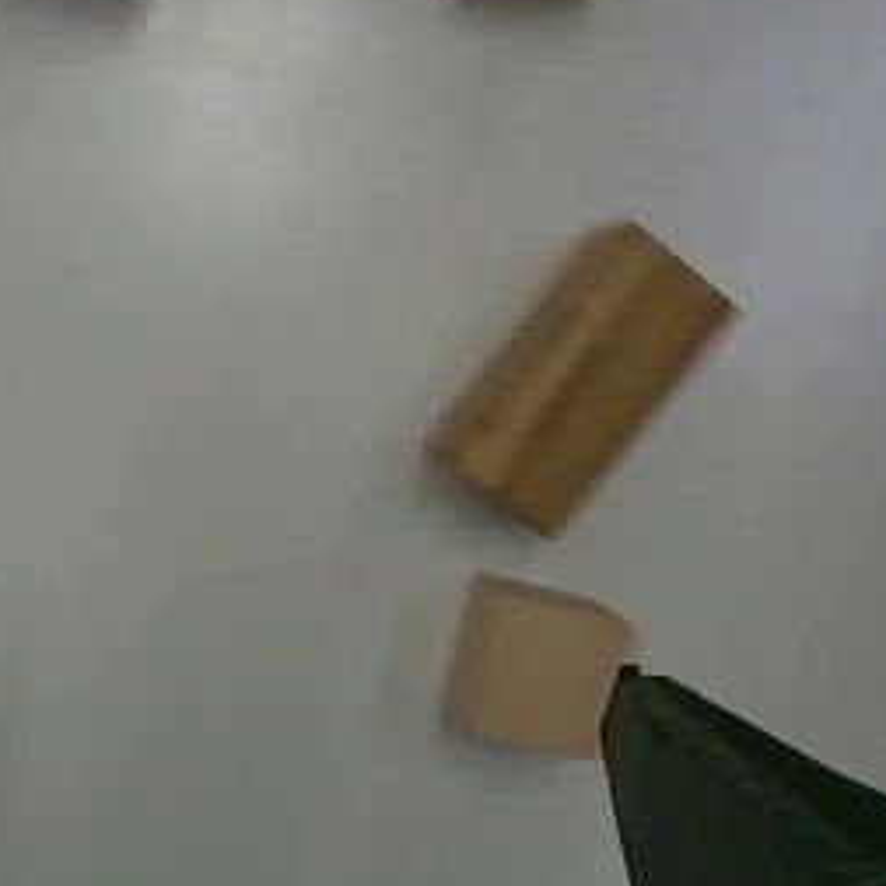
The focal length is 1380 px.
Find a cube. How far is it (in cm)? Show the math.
Pixel: (534, 649)
Edge pixels: (519, 743), (556, 594)
Apparent size = sqrt((556 - 519)**2 + (743 - 594)**2) = 154 px
Actual size ~ 3.2 cm
Distance from the camera = focal length * actual size / apparent size = 1380 * 3.2 / 154 = 28.7 cm
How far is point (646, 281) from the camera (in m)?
0.269
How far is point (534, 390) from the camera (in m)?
0.272
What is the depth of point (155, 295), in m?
0.296
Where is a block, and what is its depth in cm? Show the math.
Pixel: (628, 316)
Edge pixels: (486, 494), (676, 256)
Apparent size = sqrt((676 - 486)**2 + (494 - 256)**2) = 305 px
Actual size ~ 6.0 cm
Distance from the camera = focal length * actual size / apparent size = 1380 * 6.0 / 305 = 27.1 cm
